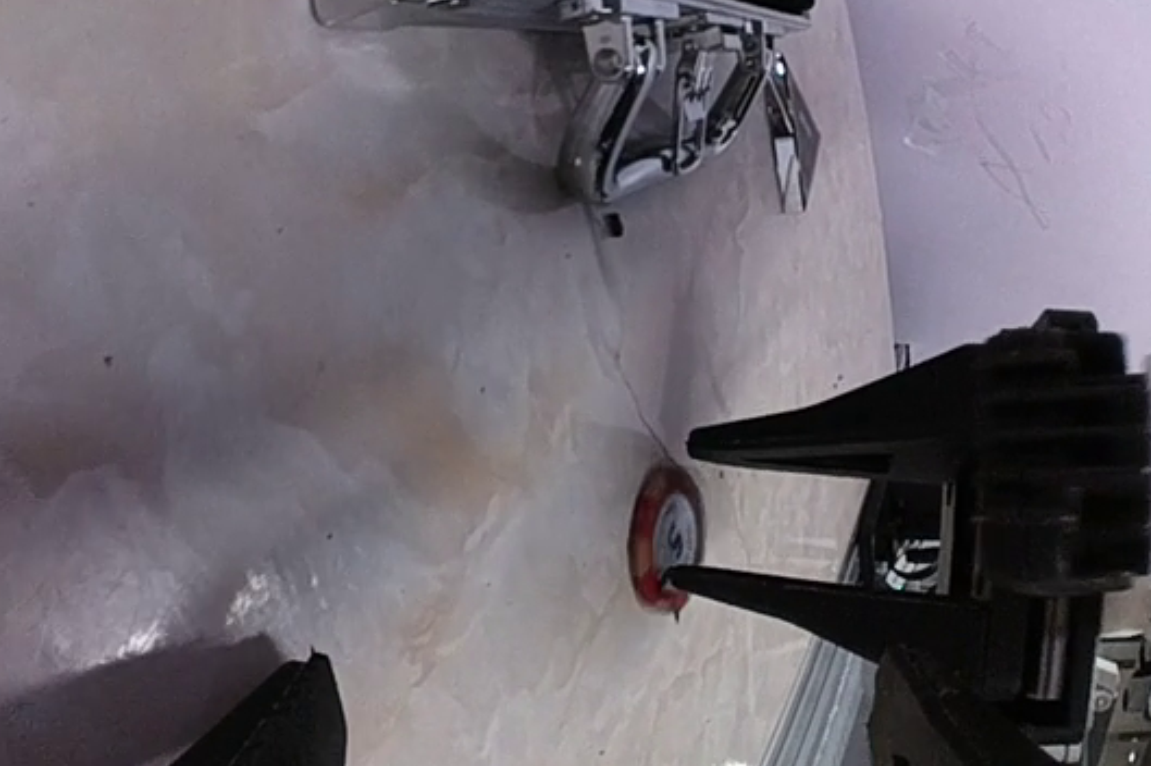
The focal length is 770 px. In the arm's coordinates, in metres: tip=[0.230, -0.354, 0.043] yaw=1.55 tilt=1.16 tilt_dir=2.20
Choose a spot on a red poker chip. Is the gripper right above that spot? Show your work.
Red poker chip: at (666, 521)
Spot straight below the gripper: (395, 658)
Error right in the image ≈ 0.103 m
Error up in the image ≈ 0.010 m
Image right, in the arm's axes = (cos(yaw), sin(yaw)) = (cos(1.55), sin(1.55)) = (0.021, 1.000)
Image up, in the arm's axes = (-sin(yaw), cos(yaw)) = (-1.000, 0.021)
Move = error right × image right + error up × image up = 0.103 × (0.021, 1.000) + 0.010 × (-1.000, 0.021) = (-0.008, 0.103) m
New position = tip + move = (0.230, -0.354) + (-0.008, 0.103) = (0.222, -0.251) m
Distance to move = √((-0.008)² + 0.103²) = 0.103 m
Lined up (within 0.02 m)? 0.103 ≥ 0.02, so no
